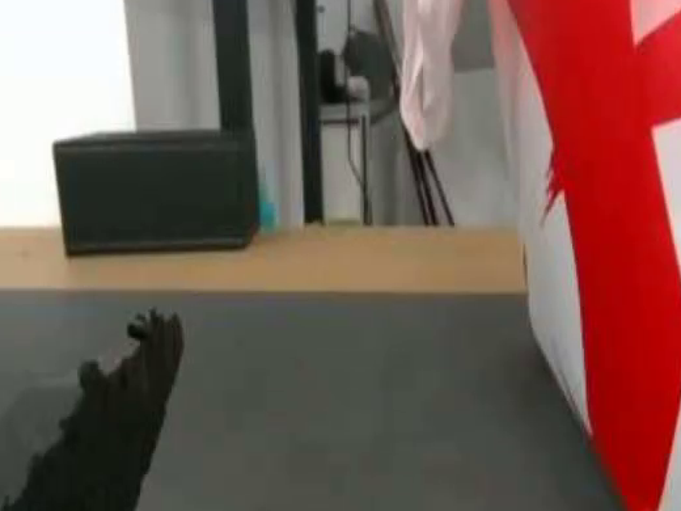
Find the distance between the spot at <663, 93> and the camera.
19.2 centimetres
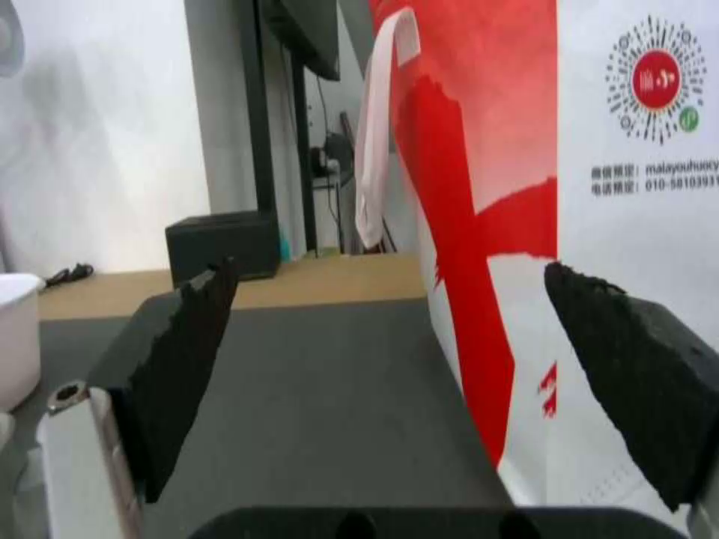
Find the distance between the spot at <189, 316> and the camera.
10.1 centimetres
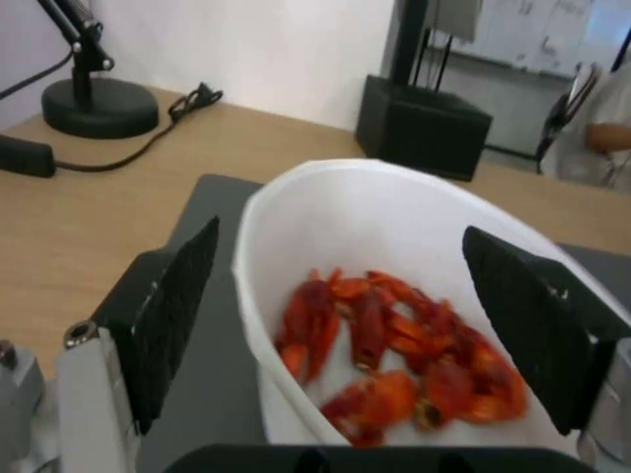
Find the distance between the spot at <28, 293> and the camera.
24.9 centimetres
